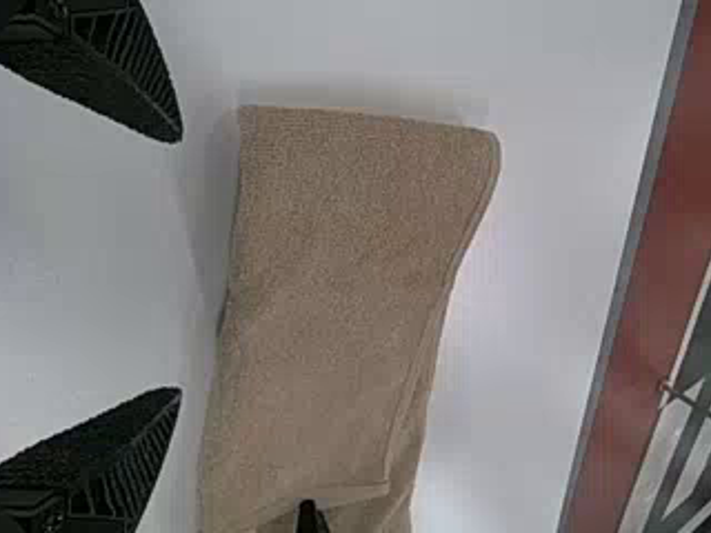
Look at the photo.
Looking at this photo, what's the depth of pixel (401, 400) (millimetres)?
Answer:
around 403 mm
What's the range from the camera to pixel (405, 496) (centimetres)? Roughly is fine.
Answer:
around 46 cm
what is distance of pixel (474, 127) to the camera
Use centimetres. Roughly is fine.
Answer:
around 32 cm
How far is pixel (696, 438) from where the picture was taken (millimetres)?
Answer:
around 4076 mm
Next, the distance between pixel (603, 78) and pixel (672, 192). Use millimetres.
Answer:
around 2205 mm
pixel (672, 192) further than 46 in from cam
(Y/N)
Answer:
Y
